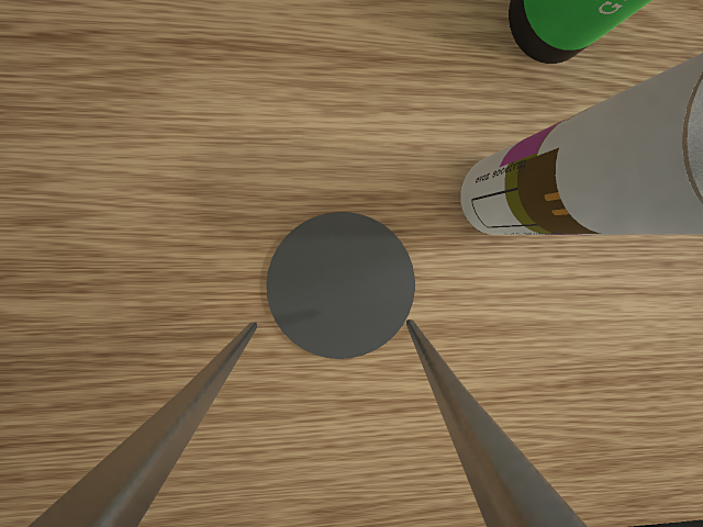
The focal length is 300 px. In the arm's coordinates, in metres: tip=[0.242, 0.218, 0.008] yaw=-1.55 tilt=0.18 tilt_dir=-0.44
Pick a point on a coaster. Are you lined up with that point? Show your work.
Coaster: at (341, 284)
Where the gripper would land: (330, 307)
Error right in the image ≈ 0.007 m
Error up in the image ≈ 0.016 m
Image right, in the arm's axes = (cos(yaw), sin(yaw)) = (cos(-1.55), sin(-1.55)) = (0.021, -1.000)
Image up, in the arm's axes = (-sin(yaw), cos(yaw)) = (1.000, 0.021)
Move = error right · image right + error up · image up = 0.007 · (0.021, -1.000) + 0.016 · (1.000, 0.021) = (0.016, -0.007) m
New position = tip + move = (0.242, 0.218) + (0.016, -0.007) = (0.258, 0.211) m
Distance to move = √(0.016² + (-0.007)²) = 0.017 m
Lined up (within 0.02 m)? 0.017 < 0.02, so yes
